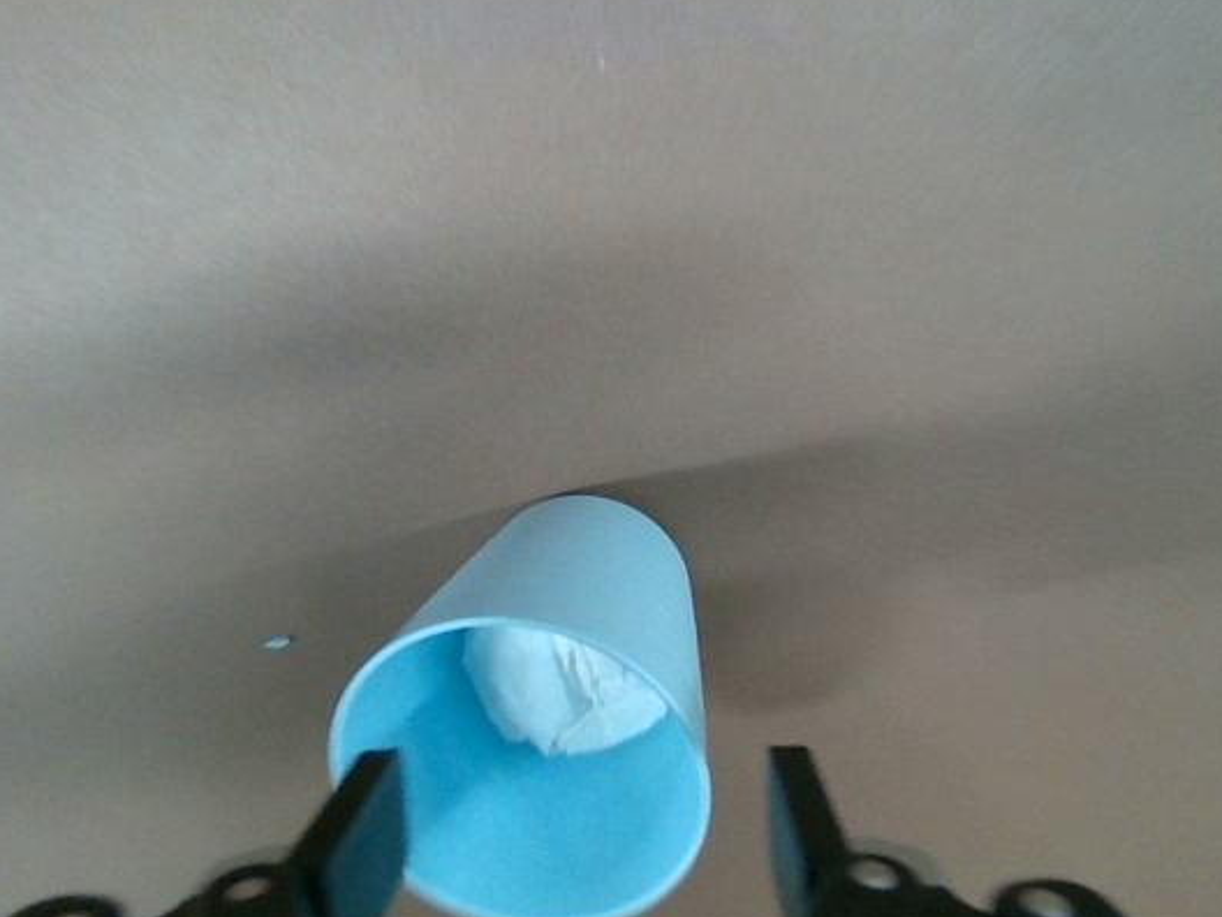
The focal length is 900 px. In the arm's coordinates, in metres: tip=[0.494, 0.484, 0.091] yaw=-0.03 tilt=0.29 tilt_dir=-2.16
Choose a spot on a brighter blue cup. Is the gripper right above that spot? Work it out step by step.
Brighter blue cup: at (535, 844)
Going straight down, the gripper lands at: (651, 567)
Error right in the picture ~ -0.014 m
Error up in the picture ~ -0.026 m
Picture right, in the arm's axes = (cos(yaw), sin(yaw)) = (cos(-0.03), sin(-0.03)) = (1.000, -0.030)
Picture up, in the arm's axes = (-sin(yaw), cos(yaw)) = (0.030, 1.000)
Move = error right * picture right + error up * picture up = -0.014 * (1.000, -0.030) + (-0.026) * (0.030, 1.000) = (-0.015, -0.026) m
New position = tip + move = (0.494, 0.484) + (-0.015, -0.026) = (0.479, 0.458) m
Distance to move = sqrt((-0.015)**2 + (-0.026)**2) = 0.030 m
Lined up (within 0.02 m)? 0.030 >= 0.02, so no
